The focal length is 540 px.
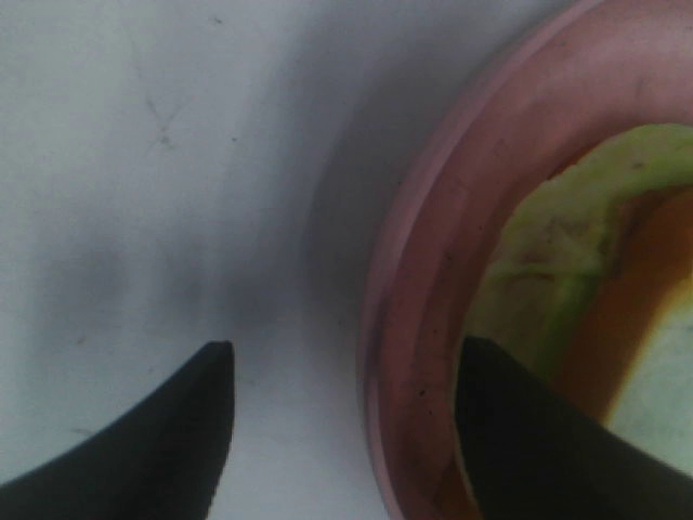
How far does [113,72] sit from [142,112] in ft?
0.035

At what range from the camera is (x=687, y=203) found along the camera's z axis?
0.127m

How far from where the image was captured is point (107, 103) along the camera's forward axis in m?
0.128

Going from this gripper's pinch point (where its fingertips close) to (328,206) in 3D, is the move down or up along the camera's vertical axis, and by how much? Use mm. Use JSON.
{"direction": "up", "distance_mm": 41}

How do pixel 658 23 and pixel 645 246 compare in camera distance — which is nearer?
pixel 645 246

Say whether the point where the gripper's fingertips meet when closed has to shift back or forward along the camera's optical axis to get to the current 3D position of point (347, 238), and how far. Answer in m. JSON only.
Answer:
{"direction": "forward", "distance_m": 0.036}

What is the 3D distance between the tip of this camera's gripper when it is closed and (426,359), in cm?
4.9

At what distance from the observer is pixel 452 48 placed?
153 millimetres

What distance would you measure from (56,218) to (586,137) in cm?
14.2

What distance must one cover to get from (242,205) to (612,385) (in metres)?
0.102

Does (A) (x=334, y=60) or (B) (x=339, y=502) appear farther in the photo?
(B) (x=339, y=502)

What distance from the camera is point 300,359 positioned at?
0.525 feet

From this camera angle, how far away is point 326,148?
0.486 ft

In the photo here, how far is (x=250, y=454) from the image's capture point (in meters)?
0.162

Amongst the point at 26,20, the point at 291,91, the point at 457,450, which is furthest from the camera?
the point at 457,450

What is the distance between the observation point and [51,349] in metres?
0.137

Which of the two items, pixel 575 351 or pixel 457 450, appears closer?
pixel 575 351

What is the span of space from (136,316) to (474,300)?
9.2 cm

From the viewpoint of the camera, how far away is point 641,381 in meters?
0.133

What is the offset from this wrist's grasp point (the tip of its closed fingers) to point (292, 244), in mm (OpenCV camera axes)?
(-15, -30, 31)

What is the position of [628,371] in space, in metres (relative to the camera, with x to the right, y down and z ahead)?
(0.066, 0.031, 0.128)

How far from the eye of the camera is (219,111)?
0.137m

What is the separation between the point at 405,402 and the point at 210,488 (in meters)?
0.077

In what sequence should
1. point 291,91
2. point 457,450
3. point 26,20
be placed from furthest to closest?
1. point 457,450
2. point 291,91
3. point 26,20

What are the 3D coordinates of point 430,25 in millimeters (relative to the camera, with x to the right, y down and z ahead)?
(23, -59, 150)

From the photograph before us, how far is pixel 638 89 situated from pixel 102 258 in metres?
0.156

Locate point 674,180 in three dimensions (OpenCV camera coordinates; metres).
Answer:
(0.082, -0.015, 0.136)
